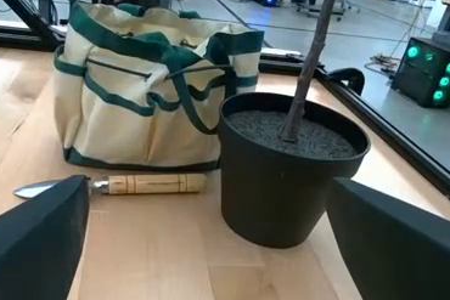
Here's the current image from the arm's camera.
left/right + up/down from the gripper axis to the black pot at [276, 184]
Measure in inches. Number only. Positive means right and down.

2.4, 3.2

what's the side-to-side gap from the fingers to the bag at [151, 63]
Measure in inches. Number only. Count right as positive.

-1.3

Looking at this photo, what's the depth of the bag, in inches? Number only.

13.1

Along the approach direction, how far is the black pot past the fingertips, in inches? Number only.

6.2

